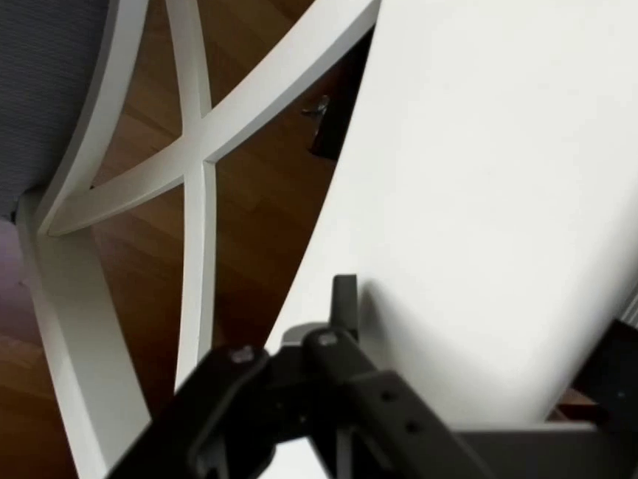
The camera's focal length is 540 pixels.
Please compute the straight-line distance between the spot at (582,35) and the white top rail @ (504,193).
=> 4 centimeters
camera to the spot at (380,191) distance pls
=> 16 centimeters
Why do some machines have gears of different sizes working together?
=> Gears of different sizes can trade turning speed for turning force, or the other way round.
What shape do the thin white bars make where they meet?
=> They make a cross, like an X.
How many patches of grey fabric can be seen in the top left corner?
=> There is one.
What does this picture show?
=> A black gripper is close to a smooth white surface beside what looks like a white chair frame, with a wooden floor below.
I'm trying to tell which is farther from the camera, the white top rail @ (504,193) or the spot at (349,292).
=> the spot at (349,292)
